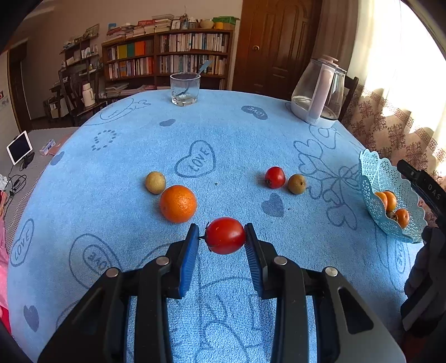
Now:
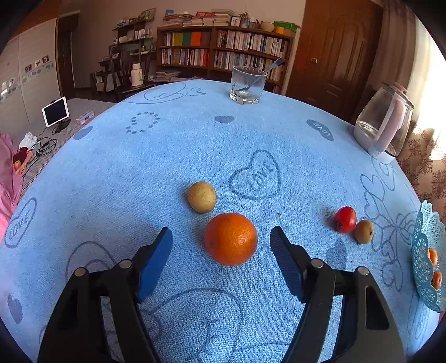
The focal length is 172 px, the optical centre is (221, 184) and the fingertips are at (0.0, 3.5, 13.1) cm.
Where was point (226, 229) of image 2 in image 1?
[170, 195]
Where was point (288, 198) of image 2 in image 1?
[223, 171]
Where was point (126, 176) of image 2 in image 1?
[100, 182]
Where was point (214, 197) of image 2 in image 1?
[164, 180]
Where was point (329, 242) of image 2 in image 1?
[263, 197]
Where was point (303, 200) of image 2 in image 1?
[236, 170]
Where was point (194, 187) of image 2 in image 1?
[148, 176]
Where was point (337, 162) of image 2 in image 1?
[269, 135]
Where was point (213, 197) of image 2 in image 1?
[162, 180]
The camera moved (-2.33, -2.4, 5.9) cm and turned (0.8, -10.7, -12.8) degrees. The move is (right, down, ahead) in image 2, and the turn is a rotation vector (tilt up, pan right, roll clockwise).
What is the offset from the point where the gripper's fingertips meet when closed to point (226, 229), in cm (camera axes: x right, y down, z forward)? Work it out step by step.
Match in image 1: (170, 195)
Lens distortion: small
Without the rotation = (170, 195) rotated by (-0.8, 10.7, 12.8) degrees = (202, 189)
Parallax in y = 189 - 229 = -40 px
Pixels from centre = 189 - 184 = 5 px
Depth = (focal length * move down - pixels from centre * move ahead) / parallax = (172 * (-2.4) - 5 * 5.9) / (-40) = (-412.8 - 29.5) / (-40) = -442.3 / (-40) = 11.1 cm
Right of the camera = (x - centre x) * depth / focal length = (226 - 221) * 11.1 / 172 = 0.3 cm
Down from the camera = (y - centre y) * depth / focal length = (229 - 184) * 11.1 / 172 = 2.9 cm
From the fingertips = (right, down, depth) - fingertips = (0.3, 2.9, 11.1) - (0.0, 3.5, 13.1) = (0.3, -0.6, -2.0) cm
Between the fingers? yes
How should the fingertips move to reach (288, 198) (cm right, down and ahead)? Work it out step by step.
Match in image 1: (223, 171)
Lens distortion: too large to triangulate
Depth ~ 17.7 cm
Right of the camera ~ 7.4 cm
Down from the camera ~ 1.6 cm
From the fingertips = (right, down, depth) - fingertips = (7.4, 1.6, 17.7) - (0.0, 3.5, 13.1) = (7.4, -1.9, 4.6) cm
Between the fingers? no
